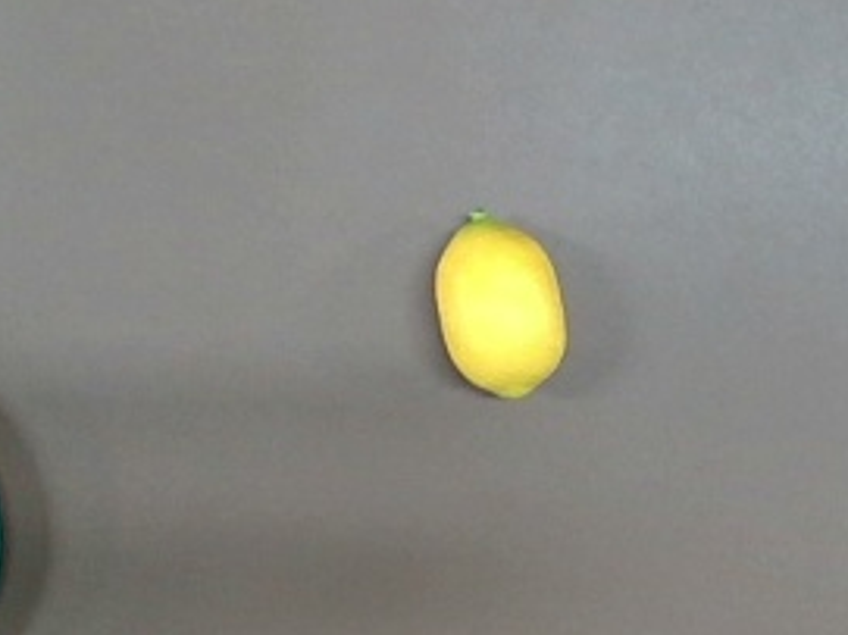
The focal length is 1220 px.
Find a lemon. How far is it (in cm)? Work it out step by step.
Location: (499, 295)
Endpoints: (481, 213), (517, 394)
Size in the image = sqrt((517 - 481)^2 + (394 - 213)^2) = 185 px
Physical size: about 8.9 cm
Distance from the camera = focal length * physical size / size in the image = 1220 * 8.9 / 185 = 58.7 cm
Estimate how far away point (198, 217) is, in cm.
62.4
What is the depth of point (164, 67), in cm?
61.3
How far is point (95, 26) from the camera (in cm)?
61.0
